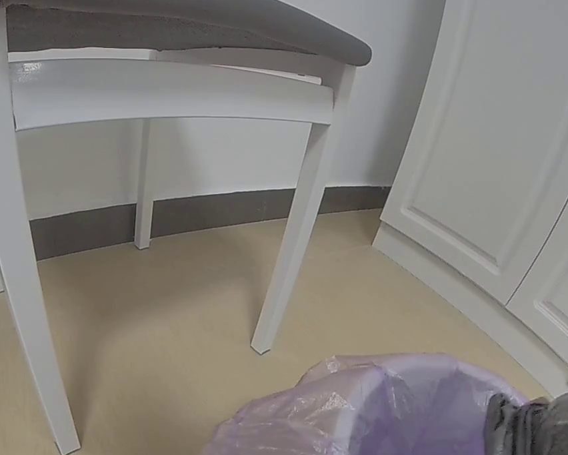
How far from the spot at <450, 331> is the spot at <389, 369>? (in m) Answer: 0.646 m
I need to know if the spot at <450, 331> is closer than 1.7 m to the camera. Answer: yes
What is the distance between the camera and the spot at <208, 75>? (in m) Answer: 0.250 m
Depth estimate for the spot at <423, 283>, please. (in m) Answer: 0.942 m
Give me the range from the camera to the spot at <316, 184>. (in m) Answer: 0.429 m
